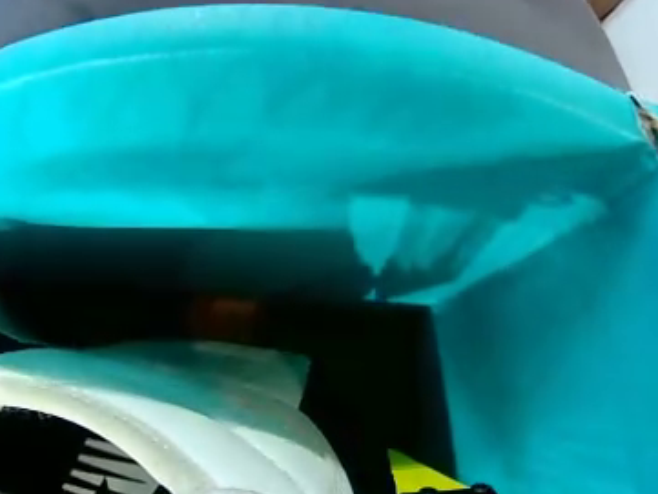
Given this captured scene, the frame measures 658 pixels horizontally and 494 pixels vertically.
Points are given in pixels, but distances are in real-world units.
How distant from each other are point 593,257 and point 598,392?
26 mm

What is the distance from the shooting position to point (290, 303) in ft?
0.52

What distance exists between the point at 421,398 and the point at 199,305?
0.339ft

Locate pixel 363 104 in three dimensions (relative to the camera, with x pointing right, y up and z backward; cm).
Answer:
(0.4, 1.8, -4.6)

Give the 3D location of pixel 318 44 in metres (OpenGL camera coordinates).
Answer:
(-0.001, 0.023, -0.039)

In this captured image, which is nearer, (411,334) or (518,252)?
(518,252)

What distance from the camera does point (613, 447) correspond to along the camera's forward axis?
0.05m

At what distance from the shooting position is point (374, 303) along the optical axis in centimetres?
15.2

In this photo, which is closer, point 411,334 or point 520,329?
point 520,329

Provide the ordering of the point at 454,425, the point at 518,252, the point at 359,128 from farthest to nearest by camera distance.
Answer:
1. the point at 454,425
2. the point at 518,252
3. the point at 359,128

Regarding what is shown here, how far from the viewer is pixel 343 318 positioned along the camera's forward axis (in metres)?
0.16

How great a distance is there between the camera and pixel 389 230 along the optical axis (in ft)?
0.27

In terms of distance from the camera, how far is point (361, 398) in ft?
0.50

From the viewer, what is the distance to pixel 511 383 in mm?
88

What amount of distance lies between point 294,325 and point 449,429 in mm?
76

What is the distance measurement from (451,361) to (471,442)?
0.099 ft

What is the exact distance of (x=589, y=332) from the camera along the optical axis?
2.39 inches

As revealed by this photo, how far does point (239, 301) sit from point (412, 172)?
11.7 cm

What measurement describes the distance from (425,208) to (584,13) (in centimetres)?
41.8

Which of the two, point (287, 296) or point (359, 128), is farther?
point (287, 296)

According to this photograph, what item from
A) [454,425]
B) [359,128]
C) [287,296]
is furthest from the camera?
[287,296]

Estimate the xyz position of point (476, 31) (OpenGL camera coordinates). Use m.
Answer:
(0.105, 0.165, -0.241)

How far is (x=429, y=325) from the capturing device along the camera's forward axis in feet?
0.49
